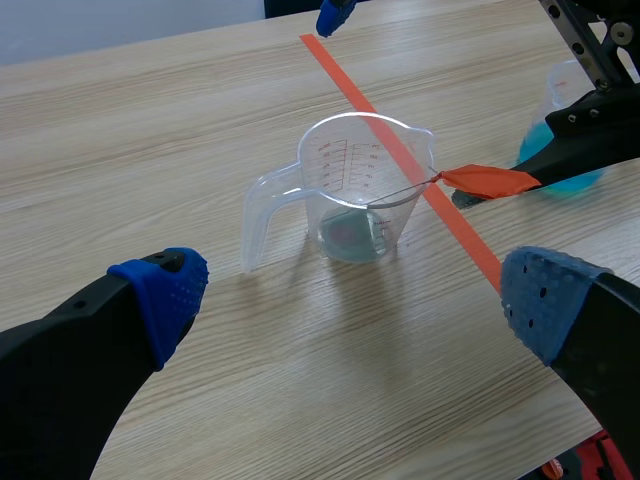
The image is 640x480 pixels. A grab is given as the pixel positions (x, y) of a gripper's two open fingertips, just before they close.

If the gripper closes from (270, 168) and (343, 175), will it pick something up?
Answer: Yes

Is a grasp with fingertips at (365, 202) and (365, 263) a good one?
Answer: Yes

